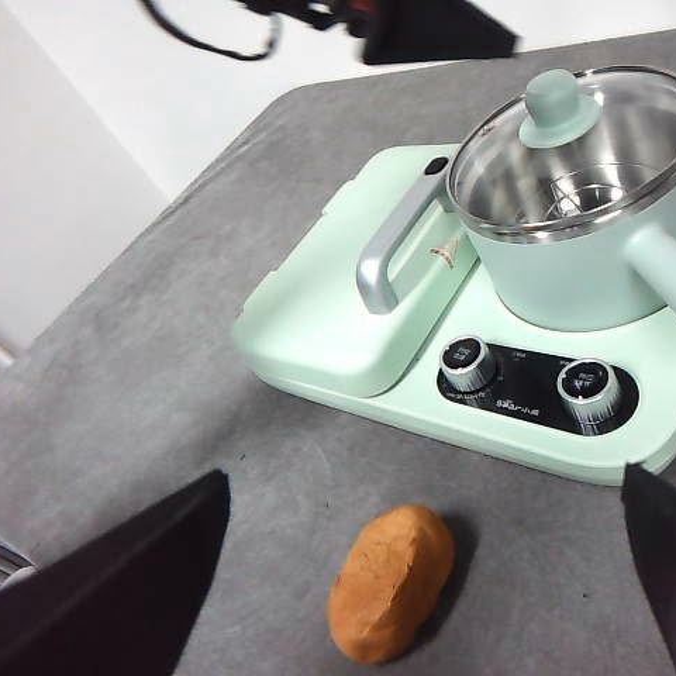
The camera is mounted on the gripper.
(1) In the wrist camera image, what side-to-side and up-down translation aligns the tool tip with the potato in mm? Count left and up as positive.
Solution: +19, -189
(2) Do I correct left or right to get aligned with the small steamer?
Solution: right
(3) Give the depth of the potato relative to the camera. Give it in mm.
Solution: 360
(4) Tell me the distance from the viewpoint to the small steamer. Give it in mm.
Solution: 352
